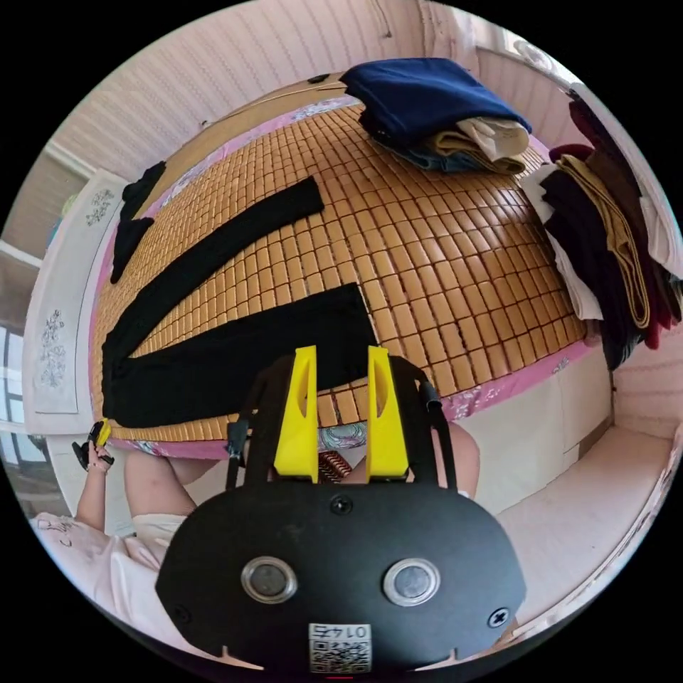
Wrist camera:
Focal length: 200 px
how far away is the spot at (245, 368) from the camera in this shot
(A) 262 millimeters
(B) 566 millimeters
A
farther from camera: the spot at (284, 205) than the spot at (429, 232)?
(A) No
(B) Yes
B
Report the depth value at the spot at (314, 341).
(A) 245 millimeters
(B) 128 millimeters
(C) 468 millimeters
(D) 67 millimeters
A
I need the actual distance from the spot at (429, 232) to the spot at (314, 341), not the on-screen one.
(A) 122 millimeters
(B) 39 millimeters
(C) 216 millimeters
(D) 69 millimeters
C
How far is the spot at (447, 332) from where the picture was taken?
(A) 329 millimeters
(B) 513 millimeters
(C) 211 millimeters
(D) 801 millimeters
C
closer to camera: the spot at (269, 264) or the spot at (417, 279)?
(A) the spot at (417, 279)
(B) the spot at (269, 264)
A
